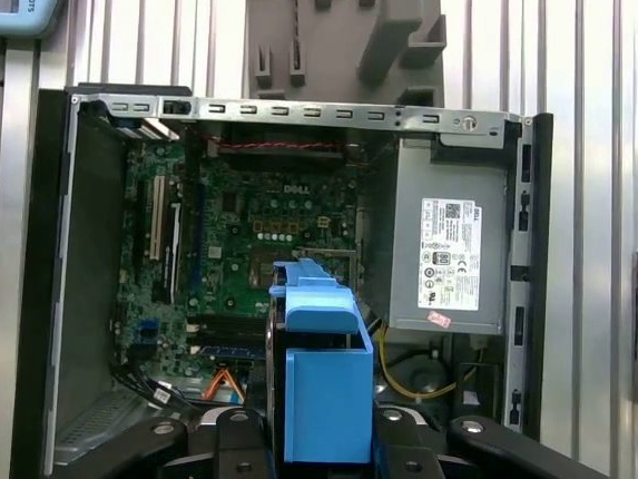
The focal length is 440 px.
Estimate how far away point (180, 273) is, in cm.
39.5
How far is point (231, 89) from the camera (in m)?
0.49
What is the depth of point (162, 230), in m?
0.45
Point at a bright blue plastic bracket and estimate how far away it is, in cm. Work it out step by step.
Location: (330, 381)
Opposite edges: (286, 364), (372, 357)
Size in the image = sqrt((372 - 286)^2 + (364 - 357)^2) = 86 px
Real size ≈ 2.1 cm
Distance from the camera = focal length * real size / size in the image = 440 * 2.1 / 86 = 10.7 cm
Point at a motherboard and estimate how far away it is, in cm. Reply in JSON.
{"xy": [208, 225], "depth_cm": 46.2}
